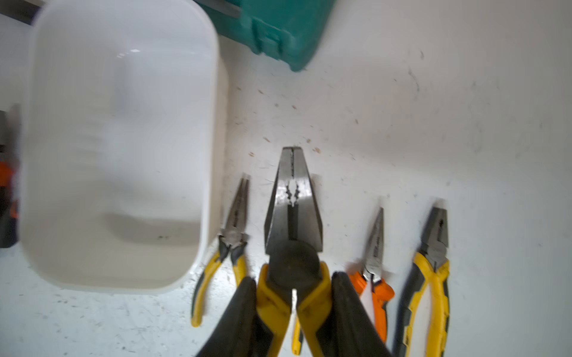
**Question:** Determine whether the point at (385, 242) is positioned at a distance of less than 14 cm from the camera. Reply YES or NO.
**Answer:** NO

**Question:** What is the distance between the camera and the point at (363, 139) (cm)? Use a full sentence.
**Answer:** The point at (363, 139) is at a depth of 24.0 cm.

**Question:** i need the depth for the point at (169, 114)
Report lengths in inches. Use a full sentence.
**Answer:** Seen from the camera, the point at (169, 114) lies at a depth of 9.2 in.

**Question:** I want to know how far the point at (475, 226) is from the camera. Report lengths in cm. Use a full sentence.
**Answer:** From the lens, the point at (475, 226) is about 24.0 cm away.

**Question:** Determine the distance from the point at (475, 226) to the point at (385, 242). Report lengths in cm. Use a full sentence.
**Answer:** The point at (475, 226) and the point at (385, 242) are 11.0 cm apart.

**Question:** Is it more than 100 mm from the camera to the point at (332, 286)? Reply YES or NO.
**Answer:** NO

